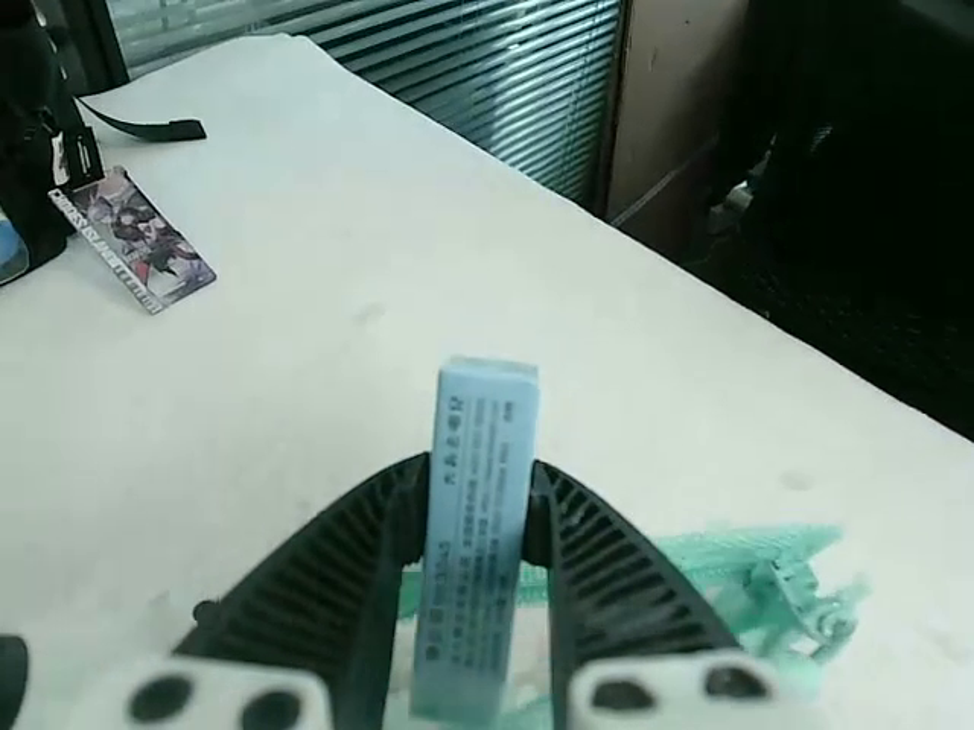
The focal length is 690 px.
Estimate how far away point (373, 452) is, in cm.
34.6
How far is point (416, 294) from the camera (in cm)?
42.3
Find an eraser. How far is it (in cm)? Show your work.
Position in the image: (484, 504)
Edge pixels: (426, 536), (521, 545)
Size in pixels = √((521 - 426)² + (545 - 536)²) = 95 px
Actual size ≈ 1.7 cm
Depth = focal length × actual size / size in pixels = 690 × 1.7 / 95 = 12.3 cm
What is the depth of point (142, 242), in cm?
39.0
